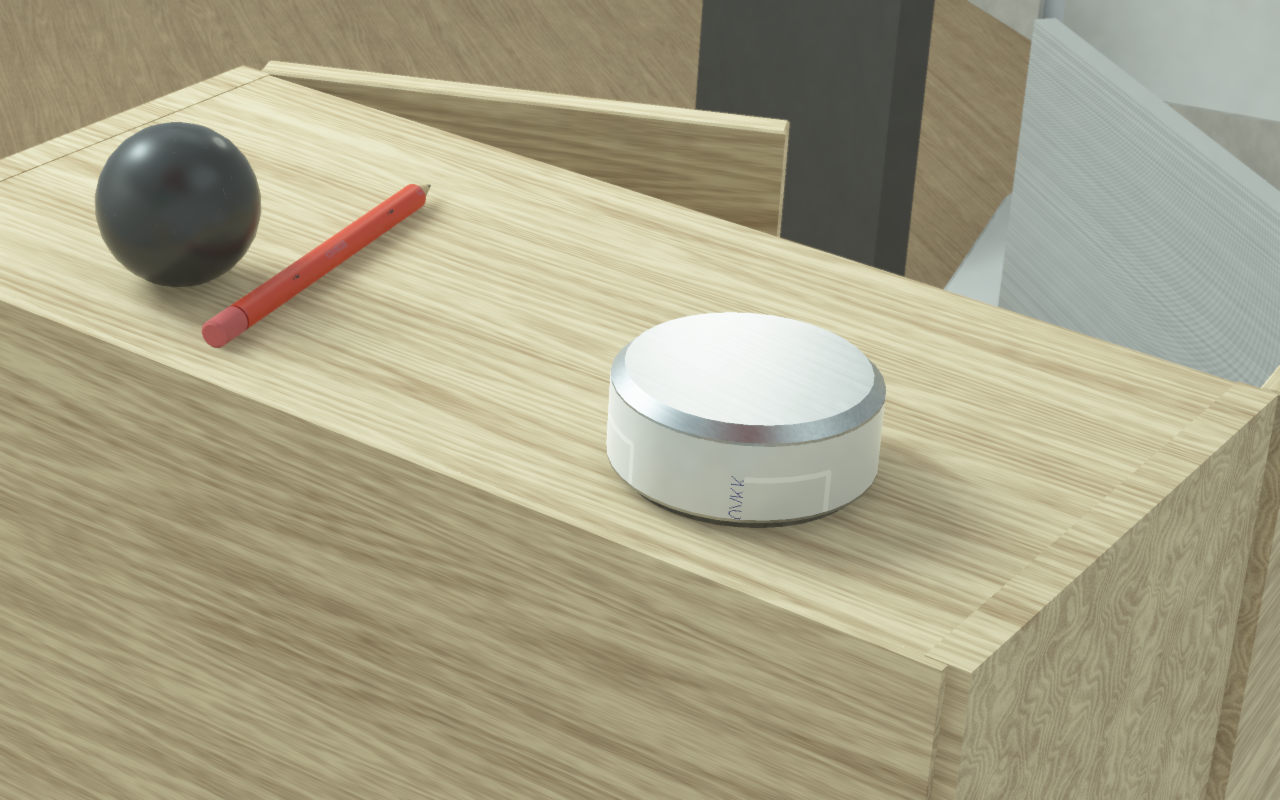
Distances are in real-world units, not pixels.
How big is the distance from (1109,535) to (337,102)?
0.421 metres

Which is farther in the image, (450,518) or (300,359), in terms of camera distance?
(300,359)

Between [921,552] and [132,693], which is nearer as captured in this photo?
[921,552]

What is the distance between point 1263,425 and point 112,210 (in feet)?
1.293

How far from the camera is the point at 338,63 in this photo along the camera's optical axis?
17.695ft

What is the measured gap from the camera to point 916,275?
4646 millimetres

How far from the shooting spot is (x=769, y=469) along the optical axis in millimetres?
809

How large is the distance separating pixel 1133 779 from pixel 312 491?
0.290 meters

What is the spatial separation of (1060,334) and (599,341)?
0.534 ft

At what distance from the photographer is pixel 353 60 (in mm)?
5413

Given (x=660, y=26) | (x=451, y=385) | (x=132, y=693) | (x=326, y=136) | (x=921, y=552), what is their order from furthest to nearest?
(x=660, y=26) > (x=326, y=136) > (x=132, y=693) > (x=451, y=385) > (x=921, y=552)

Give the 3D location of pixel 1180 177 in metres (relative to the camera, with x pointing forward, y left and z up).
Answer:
(2.129, -0.421, 0.173)

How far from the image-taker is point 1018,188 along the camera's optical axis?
240.7 centimetres

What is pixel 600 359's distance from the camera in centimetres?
91.8

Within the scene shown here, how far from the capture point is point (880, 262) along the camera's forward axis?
346.1 cm

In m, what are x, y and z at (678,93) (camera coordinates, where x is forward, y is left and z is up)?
(5.351, -0.075, 0.600)

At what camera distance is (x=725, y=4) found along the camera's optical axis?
389.4 centimetres
